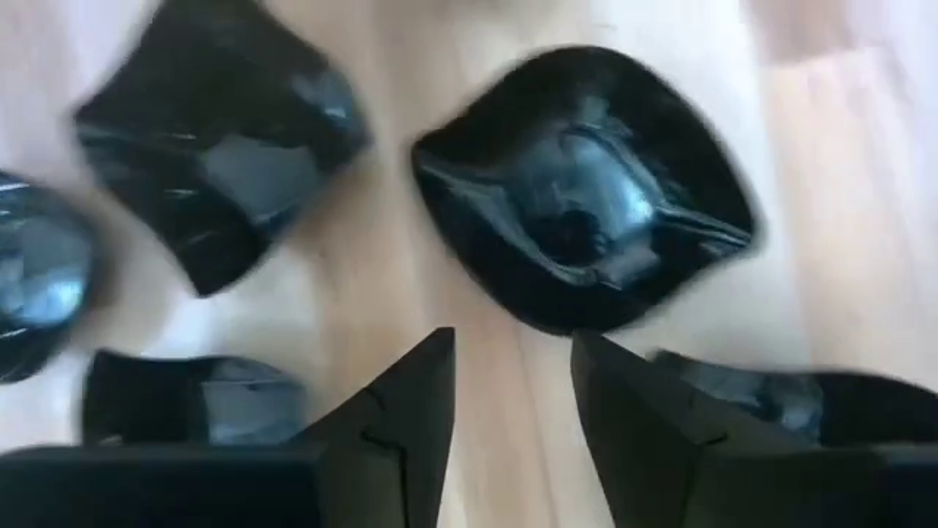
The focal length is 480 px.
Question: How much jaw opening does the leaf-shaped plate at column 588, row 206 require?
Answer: 8 cm

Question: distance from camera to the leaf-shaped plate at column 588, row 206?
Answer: 15 cm

